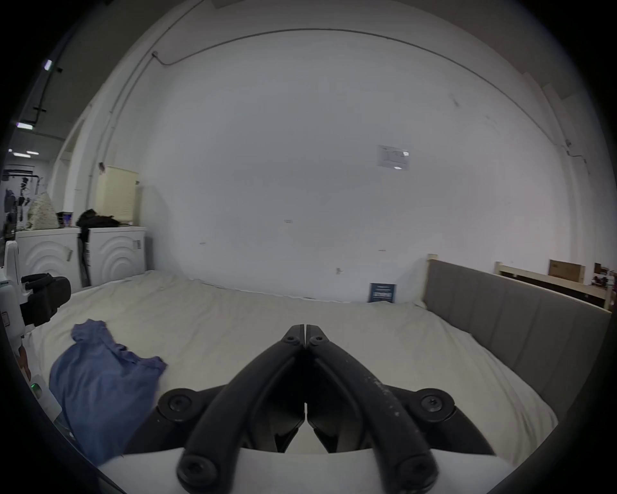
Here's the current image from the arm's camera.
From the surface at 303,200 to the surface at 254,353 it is 0.903 m.
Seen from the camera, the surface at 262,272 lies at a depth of 1.174 m.
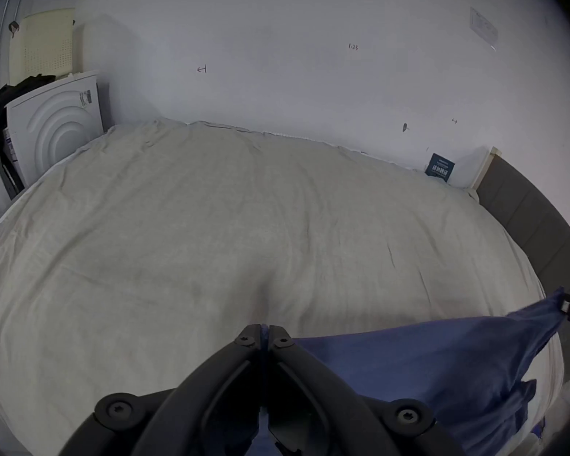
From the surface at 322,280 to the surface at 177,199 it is 0.310 m.
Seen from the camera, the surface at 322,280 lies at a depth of 0.297 m.
